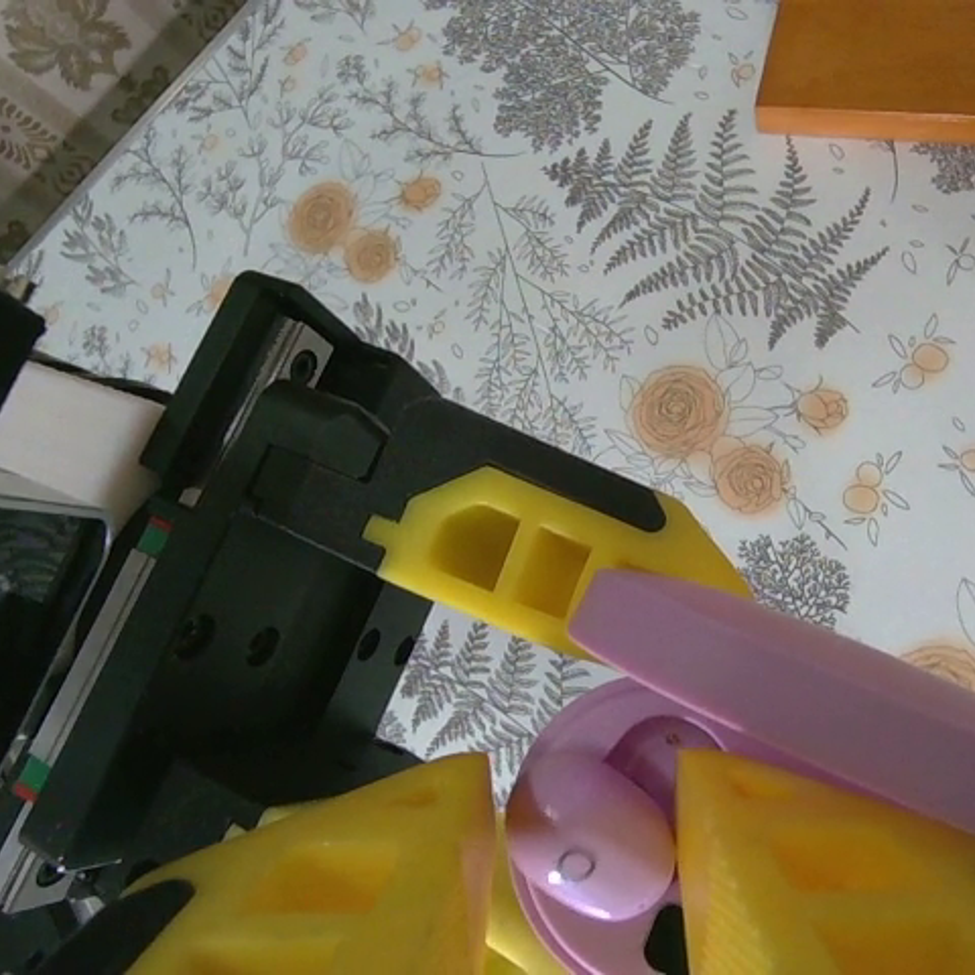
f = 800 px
Sideways and up-down adjustment to point the claw at the lilac earbud at (579,841)?
Answer:
Left: 0.1cm, down: 0.6cm.
What depth does the camera see the lilac earbud at (579,841) at?
Answer:
9.3cm.
